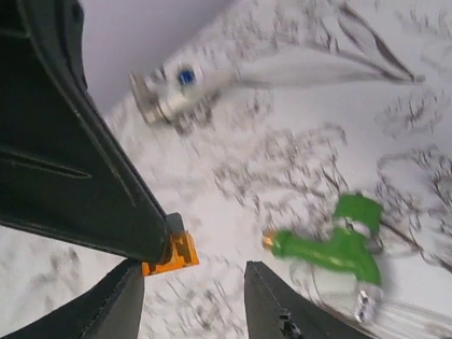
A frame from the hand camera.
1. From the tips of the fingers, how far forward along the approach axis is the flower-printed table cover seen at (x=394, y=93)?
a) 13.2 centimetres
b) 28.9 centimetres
b
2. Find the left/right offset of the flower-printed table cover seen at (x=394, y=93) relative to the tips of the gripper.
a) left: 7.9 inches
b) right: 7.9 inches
b
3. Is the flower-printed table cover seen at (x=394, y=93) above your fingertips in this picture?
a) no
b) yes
b
